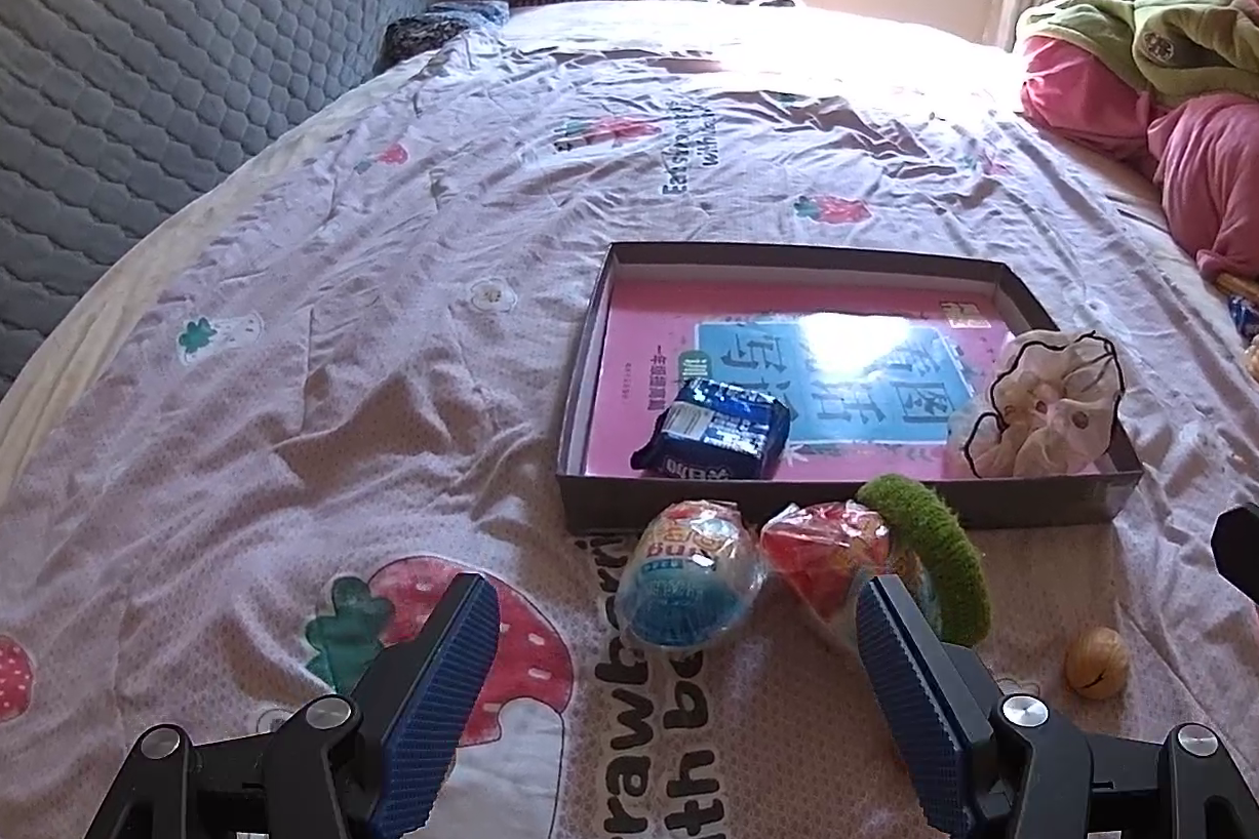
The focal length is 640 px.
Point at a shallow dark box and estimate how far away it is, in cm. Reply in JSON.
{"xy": [592, 373], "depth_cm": 36.0}
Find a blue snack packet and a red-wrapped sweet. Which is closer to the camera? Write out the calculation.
Blue snack packet: pixel (715, 426), depth: about 30.4 cm
Red-wrapped sweet: pixel (821, 566), depth: about 22.3 cm
Compare the depths: 22.3 < 30.4
Closer to the camera: red-wrapped sweet
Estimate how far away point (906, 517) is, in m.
0.223
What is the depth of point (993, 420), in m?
0.309
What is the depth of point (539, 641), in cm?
24.0
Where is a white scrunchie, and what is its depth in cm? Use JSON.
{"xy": [1050, 404], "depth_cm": 29.1}
